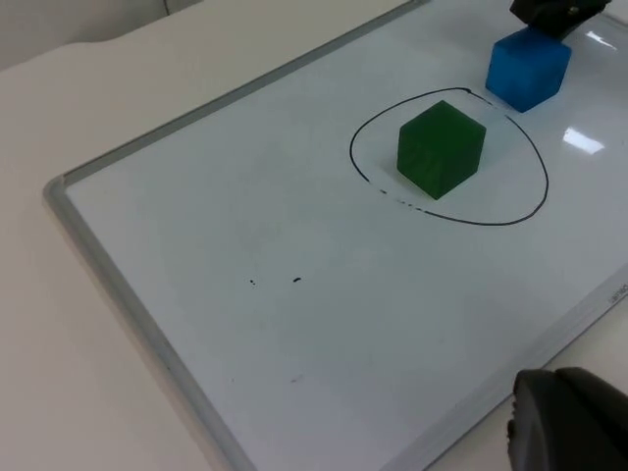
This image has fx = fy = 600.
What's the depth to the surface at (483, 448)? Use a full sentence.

The estimated depth of the surface at (483, 448) from the camera is 380 millimetres.

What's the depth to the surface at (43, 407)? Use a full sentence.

The estimated depth of the surface at (43, 407) from the camera is 414 millimetres.

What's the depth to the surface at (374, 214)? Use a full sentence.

The estimated depth of the surface at (374, 214) from the camera is 502 millimetres.

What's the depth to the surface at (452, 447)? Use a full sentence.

The estimated depth of the surface at (452, 447) from the camera is 382 millimetres.

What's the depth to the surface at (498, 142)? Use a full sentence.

The estimated depth of the surface at (498, 142) from the camera is 544 millimetres.

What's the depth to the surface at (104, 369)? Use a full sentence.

The estimated depth of the surface at (104, 369) from the camera is 429 millimetres.

